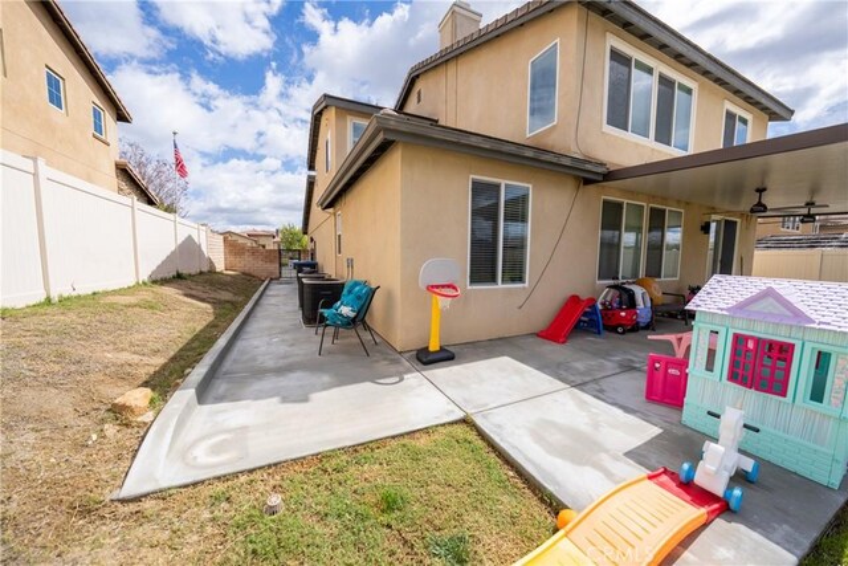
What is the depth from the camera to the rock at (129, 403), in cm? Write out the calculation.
Edge pixels: (112, 410), (152, 391)
True size across the line of sight ≈ 40.7 cm
Size in pixels = √((152 − 112)² + (410 − 391)²) = 44 px
Focal length ≈ 320 px
Depth = focal length × true size / size in pixels = 320 × 40.7 / 44 = 296.0 cm
